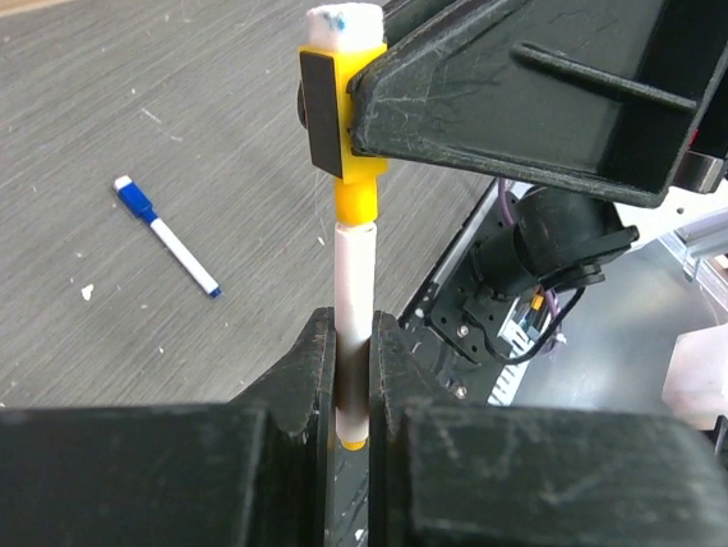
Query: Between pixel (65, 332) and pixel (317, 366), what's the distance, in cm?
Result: 28.9 cm
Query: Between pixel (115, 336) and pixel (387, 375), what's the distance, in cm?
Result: 29.6 cm
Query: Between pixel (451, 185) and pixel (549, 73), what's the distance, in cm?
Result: 43.5 cm
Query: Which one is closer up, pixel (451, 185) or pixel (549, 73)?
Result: pixel (549, 73)
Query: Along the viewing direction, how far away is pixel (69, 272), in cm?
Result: 33.4 cm
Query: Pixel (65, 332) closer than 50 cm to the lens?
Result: yes
